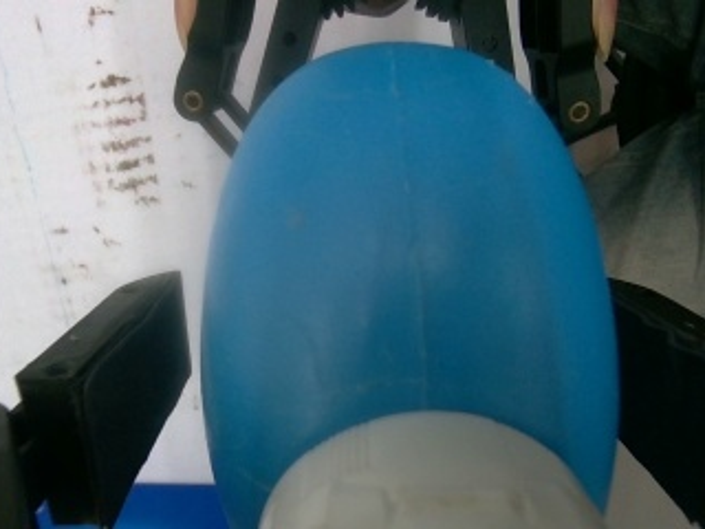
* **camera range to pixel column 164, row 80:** 25 cm
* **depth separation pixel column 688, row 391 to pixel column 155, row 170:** 20 cm
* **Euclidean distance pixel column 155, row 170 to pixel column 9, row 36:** 10 cm
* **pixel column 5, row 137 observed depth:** 26 cm
